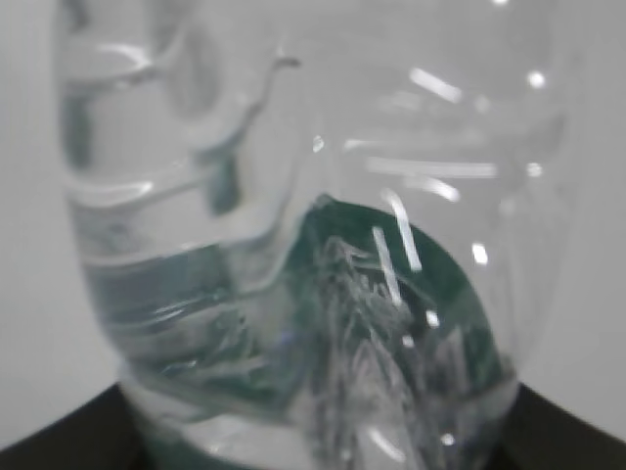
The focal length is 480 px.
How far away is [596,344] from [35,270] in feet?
1.04

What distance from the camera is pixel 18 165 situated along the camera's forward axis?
0.27 metres

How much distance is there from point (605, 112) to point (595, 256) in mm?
89

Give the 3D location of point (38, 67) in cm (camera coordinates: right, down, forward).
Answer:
(-17.4, -9.5, 30.5)

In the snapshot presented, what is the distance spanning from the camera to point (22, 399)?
0.24 m

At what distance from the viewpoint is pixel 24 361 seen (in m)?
0.25

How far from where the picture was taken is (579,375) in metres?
0.27

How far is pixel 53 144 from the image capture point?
30.4cm

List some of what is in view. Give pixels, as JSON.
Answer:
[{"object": "bottle", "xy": [313, 246]}]

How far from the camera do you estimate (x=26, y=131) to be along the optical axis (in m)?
0.28

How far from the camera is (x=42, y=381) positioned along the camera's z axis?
0.846 ft

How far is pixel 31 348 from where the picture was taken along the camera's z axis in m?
0.26

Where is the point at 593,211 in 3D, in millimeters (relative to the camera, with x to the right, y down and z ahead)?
(165, -4, 288)

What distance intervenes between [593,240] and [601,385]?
0.08 metres

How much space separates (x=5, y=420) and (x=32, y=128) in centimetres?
16.2
